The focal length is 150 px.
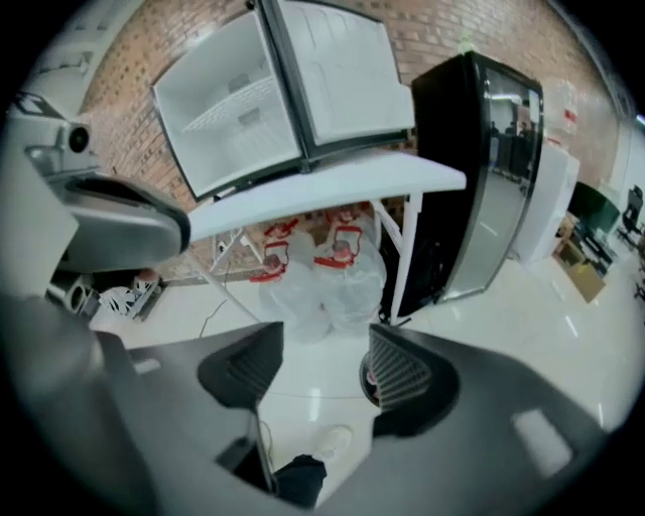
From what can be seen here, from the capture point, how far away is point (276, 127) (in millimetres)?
319

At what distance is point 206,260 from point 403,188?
1.525 metres

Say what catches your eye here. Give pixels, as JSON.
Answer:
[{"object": "tall black cabinet", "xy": [484, 172]}]

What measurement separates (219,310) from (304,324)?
957mm

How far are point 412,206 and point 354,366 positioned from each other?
71.0 centimetres

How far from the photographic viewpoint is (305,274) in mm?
571

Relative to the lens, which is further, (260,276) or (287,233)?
(287,233)

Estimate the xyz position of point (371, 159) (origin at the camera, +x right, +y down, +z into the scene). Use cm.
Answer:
(11.8, -23.5, 33.9)

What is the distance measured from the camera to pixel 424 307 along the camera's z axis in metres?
0.723

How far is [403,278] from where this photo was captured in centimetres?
47.3

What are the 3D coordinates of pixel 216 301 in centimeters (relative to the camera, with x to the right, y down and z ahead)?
(-96.7, 43.8, 115.9)

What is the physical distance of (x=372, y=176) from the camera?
231mm

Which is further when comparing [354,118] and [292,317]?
[292,317]

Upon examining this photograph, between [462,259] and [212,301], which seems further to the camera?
[212,301]

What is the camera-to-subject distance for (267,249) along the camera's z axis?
591mm

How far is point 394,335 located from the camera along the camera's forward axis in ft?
0.233

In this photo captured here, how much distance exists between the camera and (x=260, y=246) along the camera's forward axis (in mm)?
1004

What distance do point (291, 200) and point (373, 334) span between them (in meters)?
0.210
